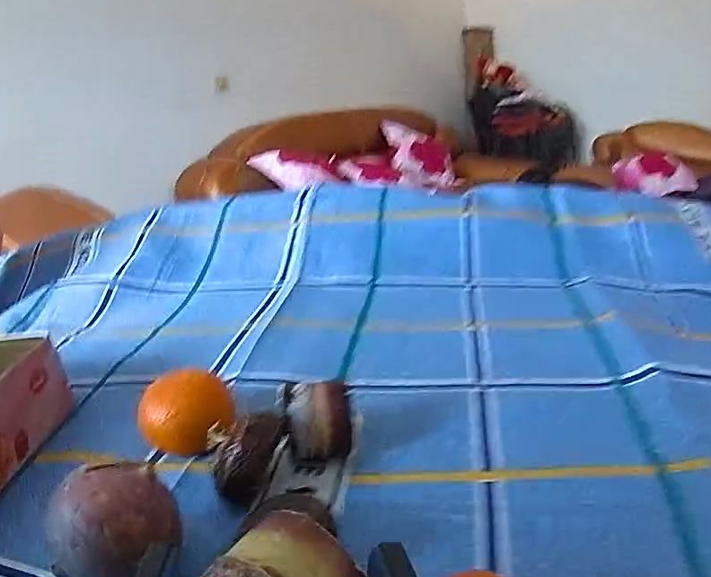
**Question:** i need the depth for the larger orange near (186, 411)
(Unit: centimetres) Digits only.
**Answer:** 23.6

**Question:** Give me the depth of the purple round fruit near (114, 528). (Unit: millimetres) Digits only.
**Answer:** 147

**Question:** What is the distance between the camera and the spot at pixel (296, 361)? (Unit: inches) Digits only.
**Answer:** 12.9

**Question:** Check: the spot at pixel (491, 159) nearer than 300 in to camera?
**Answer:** Yes.

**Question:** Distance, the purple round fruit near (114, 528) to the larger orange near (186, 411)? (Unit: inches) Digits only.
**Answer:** 3.6

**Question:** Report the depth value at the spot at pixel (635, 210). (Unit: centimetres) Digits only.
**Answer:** 46.0

